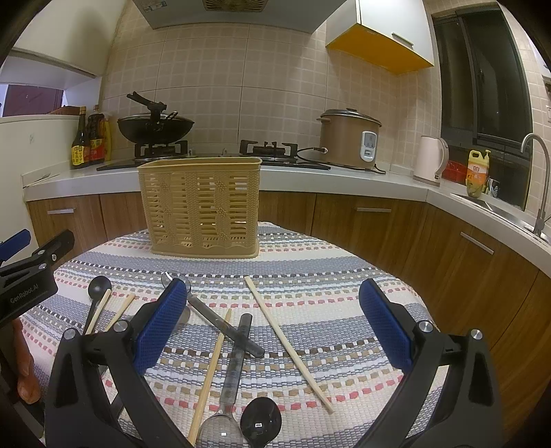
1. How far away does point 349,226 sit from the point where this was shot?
614 mm
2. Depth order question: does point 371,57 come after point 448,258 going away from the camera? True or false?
True
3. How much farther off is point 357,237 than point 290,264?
319 mm
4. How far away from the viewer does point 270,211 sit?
535 mm
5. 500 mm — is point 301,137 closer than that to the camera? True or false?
False
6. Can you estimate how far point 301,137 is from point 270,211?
676 mm
